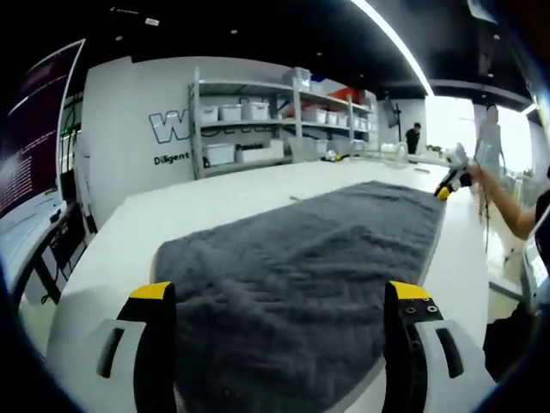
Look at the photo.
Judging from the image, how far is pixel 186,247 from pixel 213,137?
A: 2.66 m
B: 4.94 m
A
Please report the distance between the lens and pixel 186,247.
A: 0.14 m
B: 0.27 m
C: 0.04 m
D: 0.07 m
B
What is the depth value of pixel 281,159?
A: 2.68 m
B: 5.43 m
A
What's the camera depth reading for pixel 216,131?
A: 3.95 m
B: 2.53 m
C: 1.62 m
B
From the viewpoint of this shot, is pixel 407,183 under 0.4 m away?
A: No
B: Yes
A
